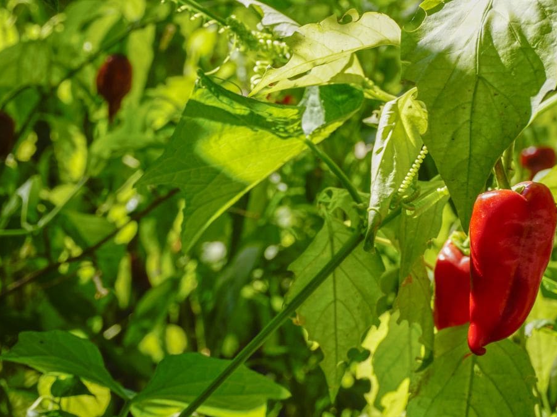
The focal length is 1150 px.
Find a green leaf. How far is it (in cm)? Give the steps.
Location: (236, 147)
Endpoints: (140, 183), (350, 88)
Size in pixels = sqrt((350 - 140)^2 + (183 - 88)^2) = 230 px
True size: about 12.3 cm
Distance = focal length * true size / size in pixels = 1150 * 12.3 / 230 = 61.5 cm
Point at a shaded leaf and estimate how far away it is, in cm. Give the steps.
Location: (336, 296)
Endpoints: (332, 397), (336, 220)
Size in pixels = sqrt((336 - 332)^2 + (397 - 220)^2) = 177 px
True size: about 9.6 cm
Distance = focal length * true size / size in pixels = 1150 * 9.6 / 177 = 62.4 cm
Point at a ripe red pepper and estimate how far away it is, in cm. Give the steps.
Location: (508, 258)
Endpoints: (483, 353), (526, 181)
Size in pixels = sqrt((526 - 483)^2 + (353 - 181)^2) = 177 px
True size: about 8.5 cm
Distance = focal length * true size / size in pixels = 1150 * 8.5 / 177 = 55.2 cm
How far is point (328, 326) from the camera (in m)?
0.63
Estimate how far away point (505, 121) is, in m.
0.48
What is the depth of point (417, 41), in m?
0.50
